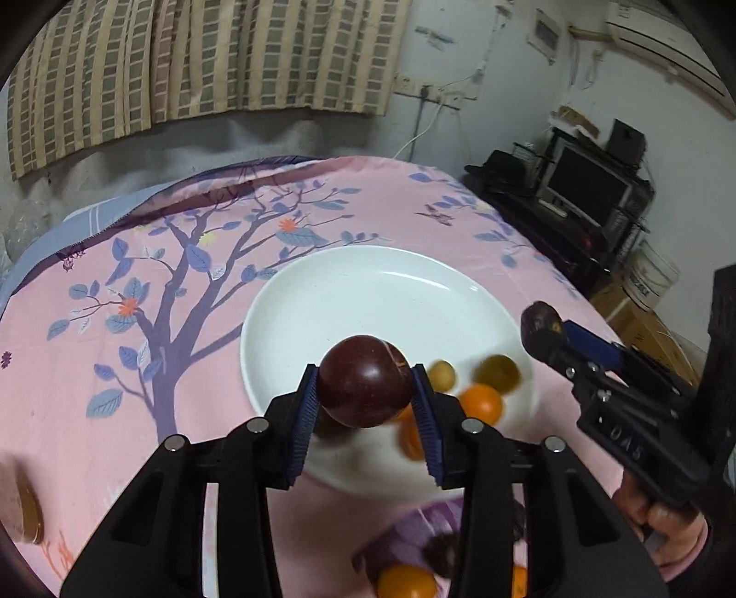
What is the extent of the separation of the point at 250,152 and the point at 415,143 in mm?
655

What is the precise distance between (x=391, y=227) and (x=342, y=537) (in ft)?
1.28

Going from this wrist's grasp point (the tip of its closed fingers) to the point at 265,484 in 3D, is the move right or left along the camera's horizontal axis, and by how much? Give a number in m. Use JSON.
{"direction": "left", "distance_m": 0.026}

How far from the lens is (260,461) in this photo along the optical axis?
6.3 centimetres

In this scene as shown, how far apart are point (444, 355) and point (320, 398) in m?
0.18

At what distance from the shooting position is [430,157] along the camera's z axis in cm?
109.2

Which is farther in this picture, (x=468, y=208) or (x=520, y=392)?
(x=468, y=208)

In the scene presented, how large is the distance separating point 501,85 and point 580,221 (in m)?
0.76

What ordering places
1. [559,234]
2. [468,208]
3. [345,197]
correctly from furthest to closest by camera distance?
1. [559,234]
2. [468,208]
3. [345,197]

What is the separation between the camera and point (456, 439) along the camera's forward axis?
70mm

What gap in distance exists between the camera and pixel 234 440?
65mm

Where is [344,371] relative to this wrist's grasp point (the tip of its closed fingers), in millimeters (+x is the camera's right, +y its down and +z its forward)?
(-7, -10, -31)

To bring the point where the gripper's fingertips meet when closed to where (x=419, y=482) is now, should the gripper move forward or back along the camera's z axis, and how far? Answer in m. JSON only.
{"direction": "forward", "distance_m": 0.030}

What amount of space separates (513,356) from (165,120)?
0.94 meters

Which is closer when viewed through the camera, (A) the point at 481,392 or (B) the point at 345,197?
(A) the point at 481,392

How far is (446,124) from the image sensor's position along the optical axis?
1.01 metres

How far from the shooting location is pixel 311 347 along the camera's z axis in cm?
23.8

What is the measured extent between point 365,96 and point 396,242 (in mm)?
680

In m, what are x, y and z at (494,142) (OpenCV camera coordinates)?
(0.645, -0.792, 1.128)

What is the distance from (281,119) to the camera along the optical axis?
79.0 cm

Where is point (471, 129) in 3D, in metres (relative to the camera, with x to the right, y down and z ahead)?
(0.494, -0.797, 1.063)

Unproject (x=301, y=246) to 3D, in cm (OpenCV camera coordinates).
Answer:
(-7.8, -7.0, 34.0)

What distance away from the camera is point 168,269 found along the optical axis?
273mm

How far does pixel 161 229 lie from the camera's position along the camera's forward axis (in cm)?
30.6

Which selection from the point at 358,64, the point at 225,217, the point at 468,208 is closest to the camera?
the point at 225,217

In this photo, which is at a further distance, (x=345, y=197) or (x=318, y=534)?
(x=345, y=197)

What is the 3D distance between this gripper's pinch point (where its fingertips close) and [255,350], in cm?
10.7
